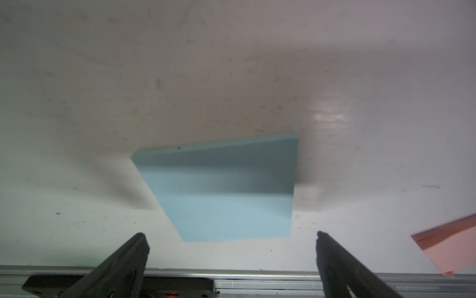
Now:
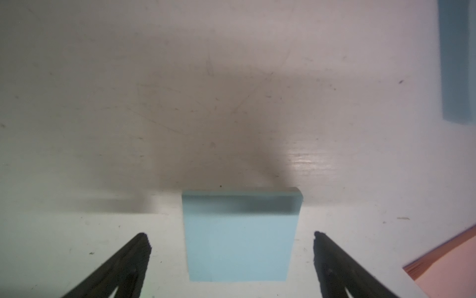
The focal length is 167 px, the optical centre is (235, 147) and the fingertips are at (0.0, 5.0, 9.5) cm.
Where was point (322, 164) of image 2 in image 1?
[332, 114]
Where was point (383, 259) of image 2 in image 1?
[391, 229]
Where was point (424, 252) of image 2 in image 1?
[440, 224]
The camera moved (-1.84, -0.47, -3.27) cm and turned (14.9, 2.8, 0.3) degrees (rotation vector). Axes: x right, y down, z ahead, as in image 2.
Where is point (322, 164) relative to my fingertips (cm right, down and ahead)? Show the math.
Match in image 1: (332, 114)
Lens distortion: small
With the camera's turn undone = (332, 114) rotated by (-14.9, -2.8, -0.3) degrees = (320, 158)
Disparity in y = 158 - 164 = -6 px, too small to triangulate
Estimated depth: about 10.3 cm
Right of the camera = (x - centre x) * depth / focal length = (322 - 235) * 10.3 / 167 = 5.4 cm
Down from the camera = (y - centre y) * depth / focal length = (164 - 147) * 10.3 / 167 = 1.0 cm
Offset = (right, down, depth) - fingertips = (5.4, 1.0, 10.3) - (0.0, 5.0, 9.5) = (5.4, -4.0, 0.8) cm
Is that point where the fingertips would close? no
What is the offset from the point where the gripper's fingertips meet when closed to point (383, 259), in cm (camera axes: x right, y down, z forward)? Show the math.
Match in image 1: (391, 229)
Lens distortion: small
With the camera's turn undone = (391, 229) rotated by (-14.9, -2.8, -0.3) degrees = (403, 285)
Disparity in y = 285 - 259 = 26 px
Pixels from centre = 285 - 147 = 138 px
Depth = (focal length * move down - pixels from centre * move ahead) / disparity = (167 * (-0.47) - 138 * (-3.27)) / 26 = (-78.49 - (-451.26)) / 26 = 372.77 / 26 = 14.3 cm
Right of the camera: about 12.8 cm
Down from the camera: about 9.1 cm
Offset = (right, down, depth) - fingertips = (12.8, 9.1, 14.3) - (0.0, 5.0, 9.5) = (12.8, 4.1, 4.8) cm
Is that point where the fingertips would close? no
